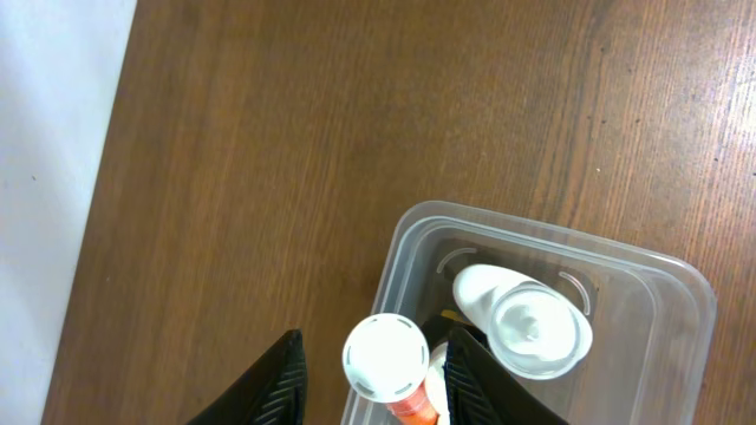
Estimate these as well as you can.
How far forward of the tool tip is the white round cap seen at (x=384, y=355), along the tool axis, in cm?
3.8 centimeters.

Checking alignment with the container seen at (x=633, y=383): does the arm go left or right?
Right.

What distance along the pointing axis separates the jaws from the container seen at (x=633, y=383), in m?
0.096 meters.

